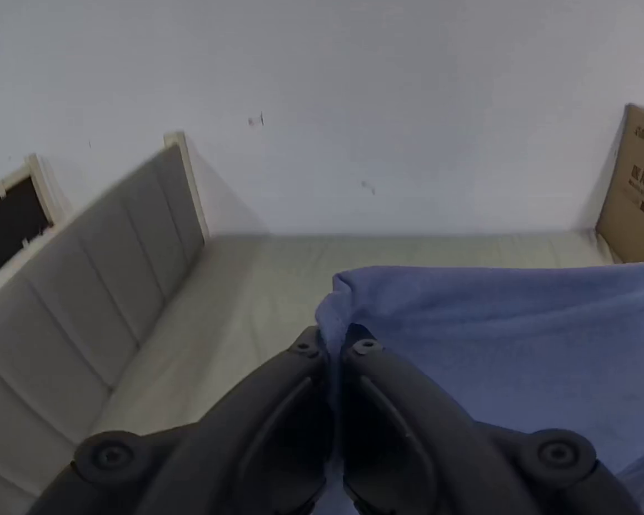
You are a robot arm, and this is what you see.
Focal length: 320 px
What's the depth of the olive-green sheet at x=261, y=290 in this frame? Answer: Around 86.8 centimetres.
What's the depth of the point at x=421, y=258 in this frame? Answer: Around 91.8 centimetres.
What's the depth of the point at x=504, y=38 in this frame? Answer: Around 60.8 centimetres.
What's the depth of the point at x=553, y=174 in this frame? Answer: Around 83.3 centimetres.
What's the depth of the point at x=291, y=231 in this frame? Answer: Around 108.3 centimetres.
